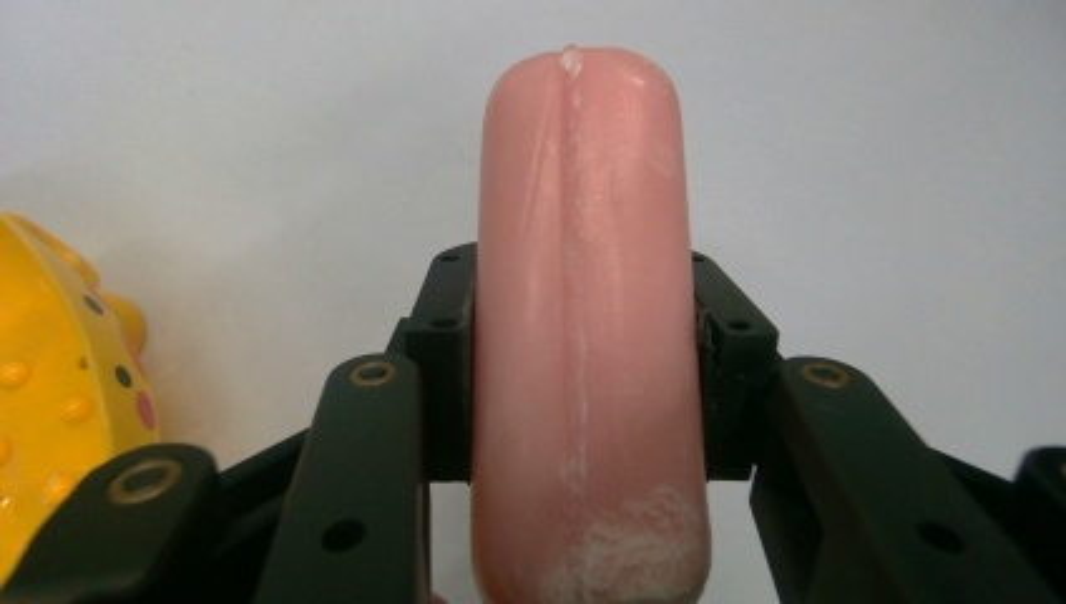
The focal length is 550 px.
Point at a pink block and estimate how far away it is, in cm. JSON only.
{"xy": [589, 486], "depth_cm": 7.3}
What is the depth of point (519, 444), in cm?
7.7
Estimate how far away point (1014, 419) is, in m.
0.19
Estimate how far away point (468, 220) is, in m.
0.20
